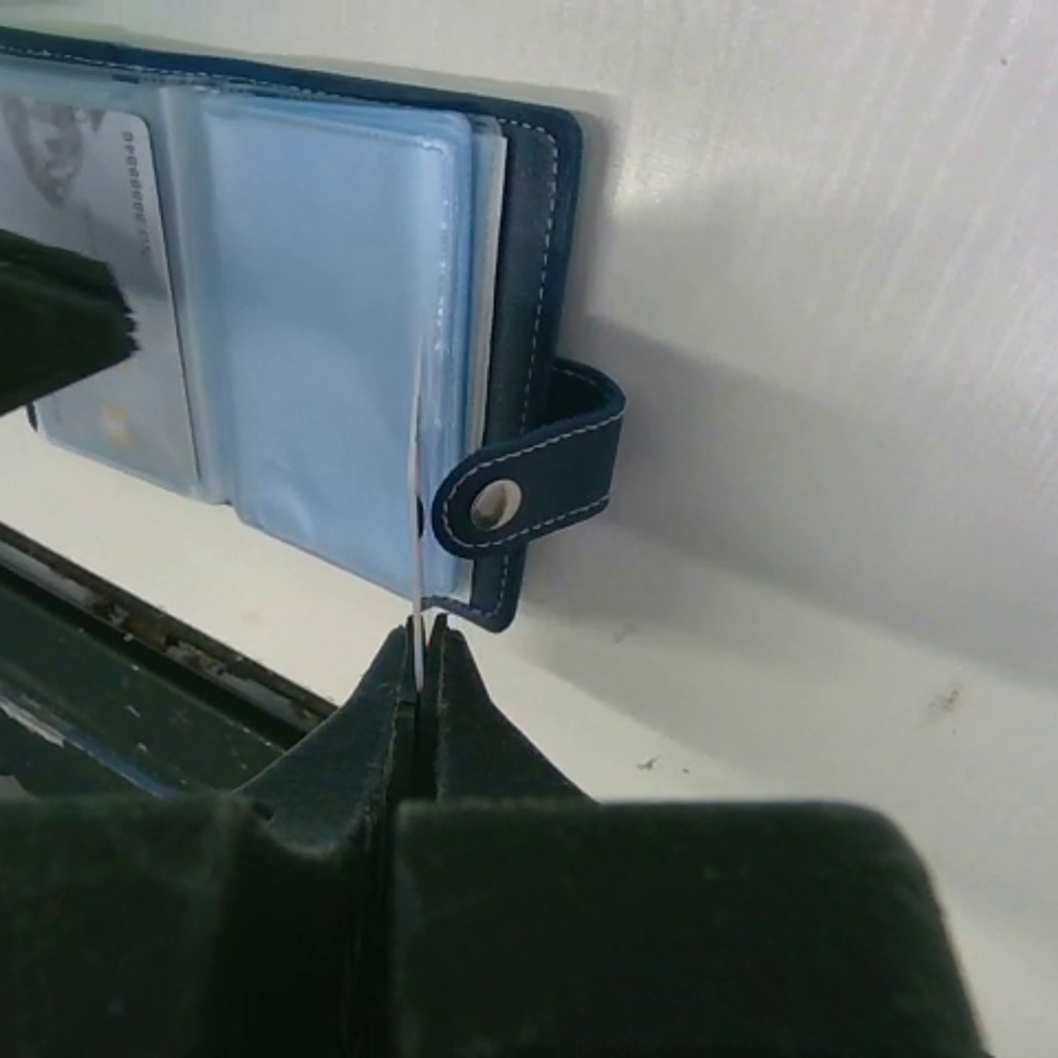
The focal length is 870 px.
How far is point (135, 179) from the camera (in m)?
0.175
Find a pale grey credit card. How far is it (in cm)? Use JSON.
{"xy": [58, 170], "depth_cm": 18.4}
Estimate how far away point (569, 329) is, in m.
0.158
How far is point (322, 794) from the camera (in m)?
0.080
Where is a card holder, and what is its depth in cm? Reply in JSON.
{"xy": [362, 241], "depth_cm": 15.7}
